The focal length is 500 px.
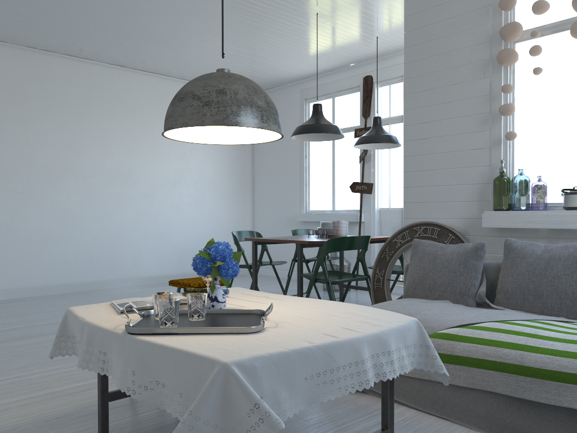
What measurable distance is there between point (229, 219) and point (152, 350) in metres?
8.00

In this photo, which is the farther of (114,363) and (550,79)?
(550,79)

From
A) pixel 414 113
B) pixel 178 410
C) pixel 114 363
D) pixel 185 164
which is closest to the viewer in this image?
pixel 178 410

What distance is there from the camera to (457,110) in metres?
4.39

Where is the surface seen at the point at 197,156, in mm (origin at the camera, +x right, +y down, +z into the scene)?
(-1701, -1291, 9337)

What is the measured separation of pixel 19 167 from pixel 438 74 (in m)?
5.98

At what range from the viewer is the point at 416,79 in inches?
185

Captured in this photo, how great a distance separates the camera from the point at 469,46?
14.1 feet

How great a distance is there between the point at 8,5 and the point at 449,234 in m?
5.62

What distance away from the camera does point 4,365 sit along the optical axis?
3992 mm

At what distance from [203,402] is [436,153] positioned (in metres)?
3.56

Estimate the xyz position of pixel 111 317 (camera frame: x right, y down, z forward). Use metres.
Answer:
(-0.85, 0.44, 2.39)

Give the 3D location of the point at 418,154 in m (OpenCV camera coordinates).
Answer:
(1.22, -0.66, 4.68)

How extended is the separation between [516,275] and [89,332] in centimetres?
277

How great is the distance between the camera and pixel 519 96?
4.07 meters

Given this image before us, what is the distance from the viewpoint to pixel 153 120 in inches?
343

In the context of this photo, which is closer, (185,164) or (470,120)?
(470,120)

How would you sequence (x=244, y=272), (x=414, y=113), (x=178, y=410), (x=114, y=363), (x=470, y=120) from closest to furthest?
(x=178, y=410) → (x=114, y=363) → (x=470, y=120) → (x=414, y=113) → (x=244, y=272)

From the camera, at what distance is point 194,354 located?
5.74ft

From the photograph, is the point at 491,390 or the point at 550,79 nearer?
the point at 491,390

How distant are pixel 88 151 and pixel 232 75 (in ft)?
20.9

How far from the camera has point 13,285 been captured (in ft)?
23.8

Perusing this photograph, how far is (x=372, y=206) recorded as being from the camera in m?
8.01
